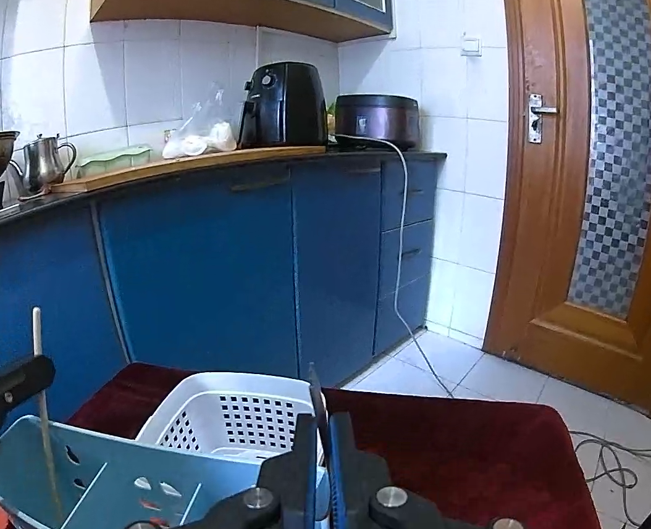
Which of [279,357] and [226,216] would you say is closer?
[226,216]

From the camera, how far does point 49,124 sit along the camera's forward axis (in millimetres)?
820

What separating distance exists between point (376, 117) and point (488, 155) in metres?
0.436

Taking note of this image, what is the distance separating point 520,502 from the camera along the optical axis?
24.4cm

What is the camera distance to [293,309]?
1.000 metres

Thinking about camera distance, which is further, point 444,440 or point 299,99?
point 299,99

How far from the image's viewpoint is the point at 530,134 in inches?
44.44

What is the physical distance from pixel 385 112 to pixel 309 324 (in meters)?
0.784

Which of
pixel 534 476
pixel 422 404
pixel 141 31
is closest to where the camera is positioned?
pixel 534 476

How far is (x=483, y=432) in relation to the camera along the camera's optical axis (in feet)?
1.094

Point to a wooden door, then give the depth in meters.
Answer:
[608,159], 0.970 meters

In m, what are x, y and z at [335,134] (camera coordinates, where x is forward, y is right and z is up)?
(1.383, 0.037, 0.496)

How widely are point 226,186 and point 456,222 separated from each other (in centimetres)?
99.6

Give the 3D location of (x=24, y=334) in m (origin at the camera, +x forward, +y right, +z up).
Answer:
(0.494, -0.520, -0.096)

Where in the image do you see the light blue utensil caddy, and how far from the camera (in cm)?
(120, 486), 16.2 cm

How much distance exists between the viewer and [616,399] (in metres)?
1.067

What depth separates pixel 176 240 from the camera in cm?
70.8

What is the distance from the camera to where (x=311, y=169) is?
939 mm

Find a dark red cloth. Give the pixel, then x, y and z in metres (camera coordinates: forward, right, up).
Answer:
(472, 455), at (0.304, 0.141, -0.175)

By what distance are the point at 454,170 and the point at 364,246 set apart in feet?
1.794

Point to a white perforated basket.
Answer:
(231, 412)
